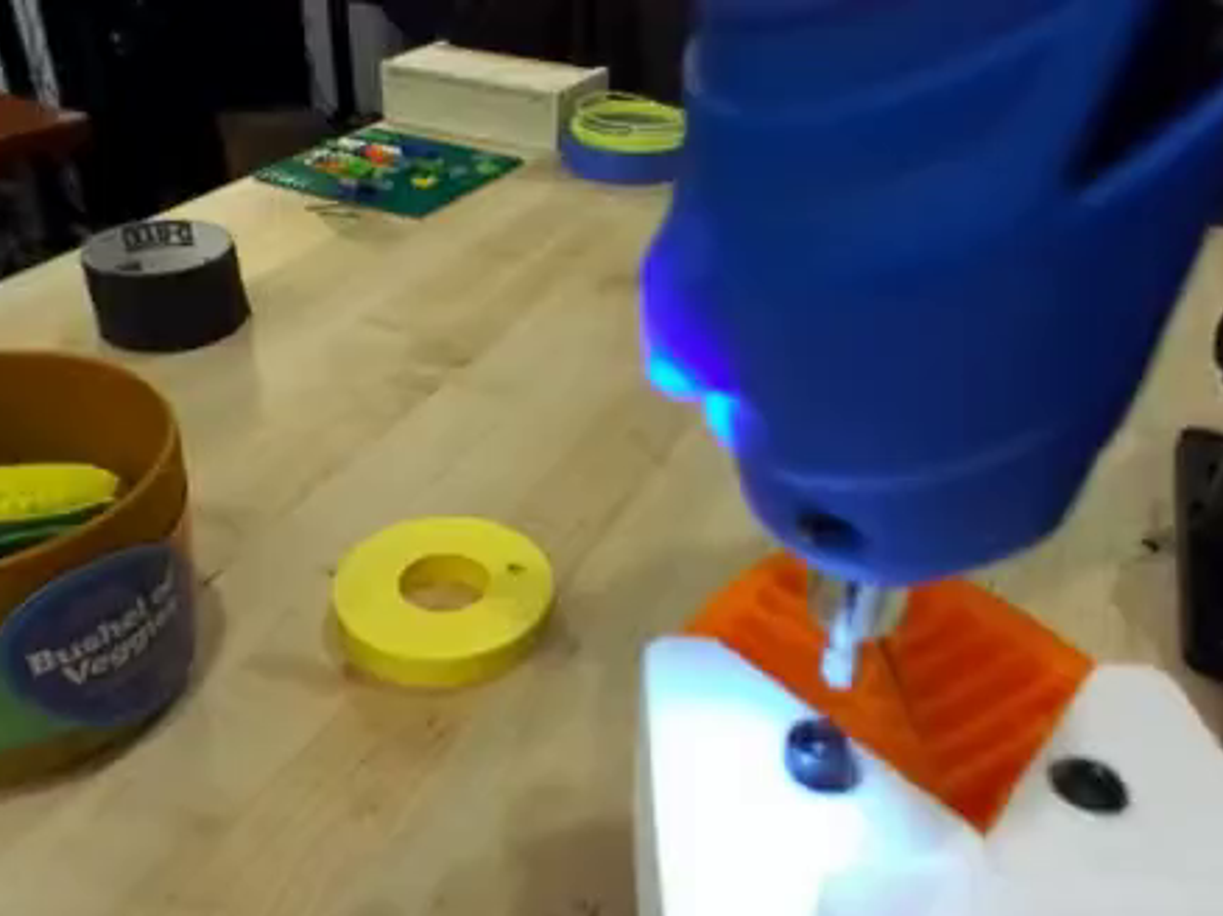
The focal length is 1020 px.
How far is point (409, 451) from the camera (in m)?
0.517
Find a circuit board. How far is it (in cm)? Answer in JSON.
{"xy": [378, 168], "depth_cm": 83.8}
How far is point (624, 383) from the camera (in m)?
0.584
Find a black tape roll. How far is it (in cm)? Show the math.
Location: (163, 266)
Opposite edges: (92, 303), (238, 267)
Size in pixels = √((238 − 92)² + (303 − 267)²) = 150 px
Physical size ≈ 8.3 cm
Depth = focal length × physical size / size in pixels = 1020 × 8.3 / 150 = 56.4 cm
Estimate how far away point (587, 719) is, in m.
0.377
